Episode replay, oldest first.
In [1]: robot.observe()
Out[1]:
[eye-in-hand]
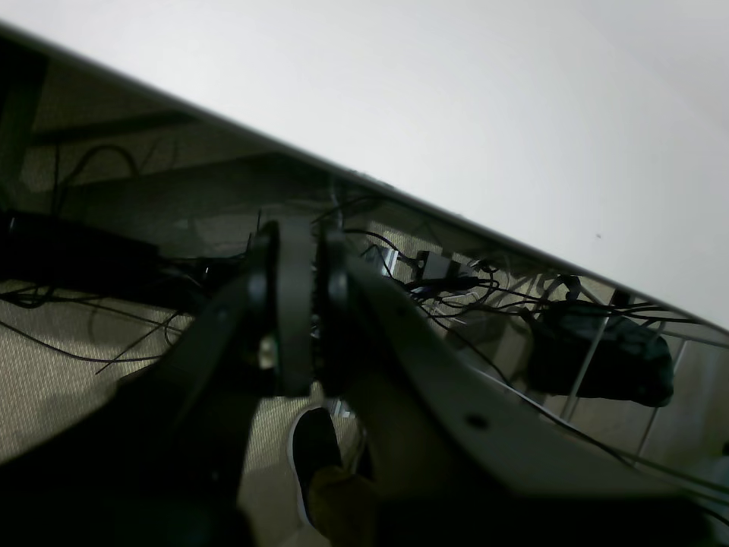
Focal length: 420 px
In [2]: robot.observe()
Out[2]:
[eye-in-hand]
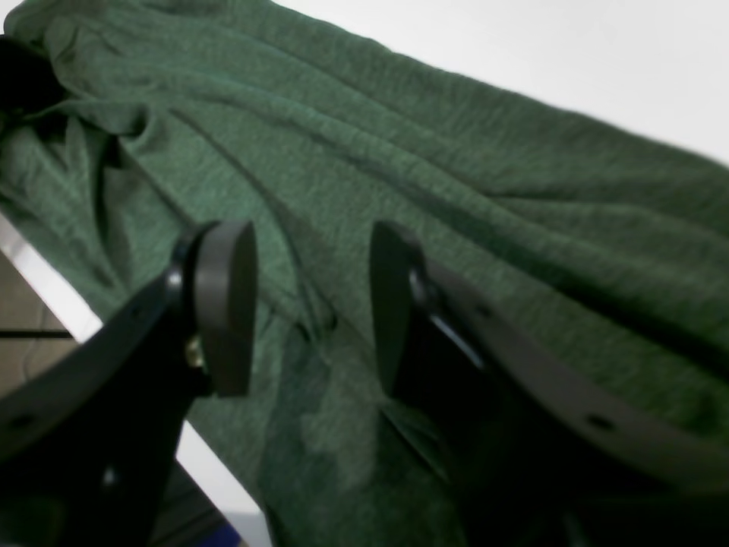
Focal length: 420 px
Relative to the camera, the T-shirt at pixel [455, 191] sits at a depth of 16.4 centimetres.
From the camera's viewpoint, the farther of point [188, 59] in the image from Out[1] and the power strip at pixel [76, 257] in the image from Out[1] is the power strip at pixel [76, 257] in the image from Out[1].
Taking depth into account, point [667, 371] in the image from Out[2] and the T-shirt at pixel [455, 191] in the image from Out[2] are 9.0 centimetres apart.
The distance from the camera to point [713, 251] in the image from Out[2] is 13.3 centimetres.
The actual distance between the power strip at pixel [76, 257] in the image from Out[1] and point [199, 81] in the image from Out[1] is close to 70.6 centimetres.
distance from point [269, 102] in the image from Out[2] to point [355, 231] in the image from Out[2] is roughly 8.4 centimetres
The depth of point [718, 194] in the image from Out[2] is 13.5 centimetres.
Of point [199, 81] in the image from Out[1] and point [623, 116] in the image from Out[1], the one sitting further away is point [623, 116] in the image from Out[1].
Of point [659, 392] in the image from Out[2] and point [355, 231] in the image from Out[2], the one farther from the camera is point [355, 231] in the image from Out[2].
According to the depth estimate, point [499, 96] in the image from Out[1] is 14.2 centimetres from the camera.
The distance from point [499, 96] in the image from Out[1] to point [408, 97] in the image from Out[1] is 3.9 centimetres.
